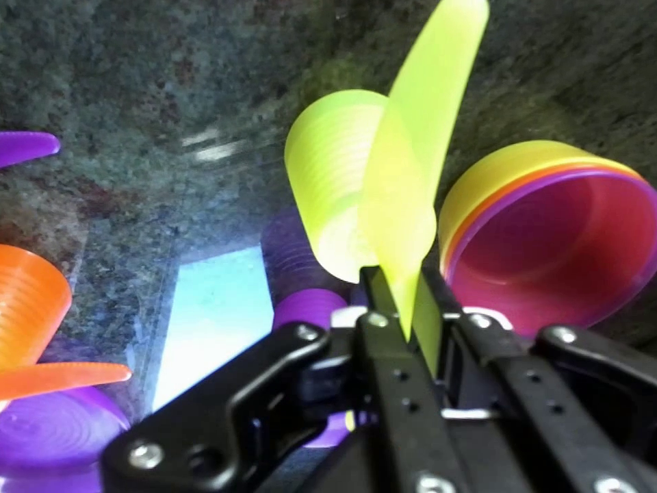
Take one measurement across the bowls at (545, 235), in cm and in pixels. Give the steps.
True size ≈ 12.2 cm
Endpoints: (453, 187), (644, 287)
Size in pixels = √((644 - 453)² + (287 - 187)²) = 216 px
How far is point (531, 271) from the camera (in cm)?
33.4
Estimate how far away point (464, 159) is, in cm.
29.9
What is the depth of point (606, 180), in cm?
27.7
